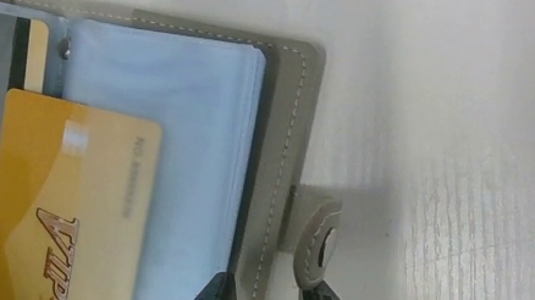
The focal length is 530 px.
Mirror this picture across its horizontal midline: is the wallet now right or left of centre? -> left
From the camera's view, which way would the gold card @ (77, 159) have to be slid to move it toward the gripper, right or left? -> right
